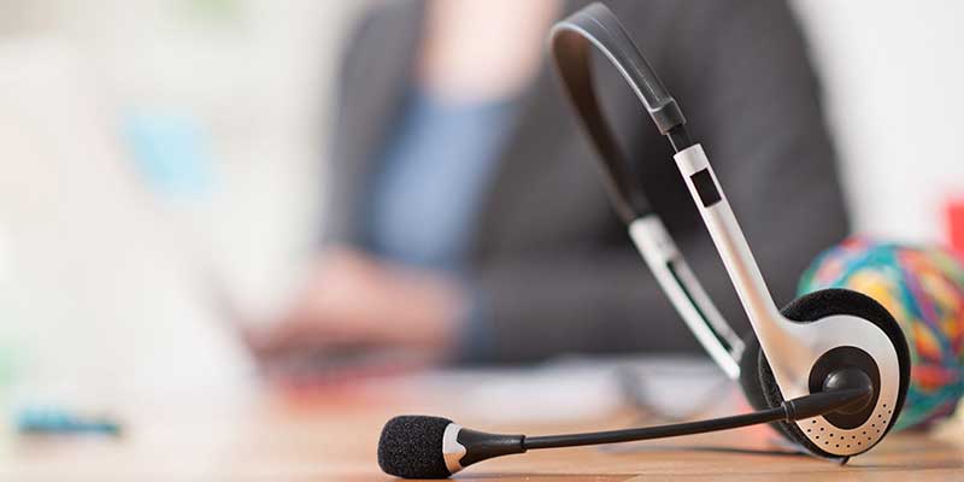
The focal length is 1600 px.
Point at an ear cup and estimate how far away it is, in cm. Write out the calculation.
Pixel: (813, 313)
Edges: (751, 401), (885, 309)
Apparent size = √((885 - 751)² + (401 - 309)²) = 163 px
Actual size ≈ 5.5 cm
Depth = focal length · actual size / apparent size = 1600 · 5.5 / 163 = 54.0 cm
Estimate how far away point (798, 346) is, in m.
0.535
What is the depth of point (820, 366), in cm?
53.6
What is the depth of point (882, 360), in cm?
53.7
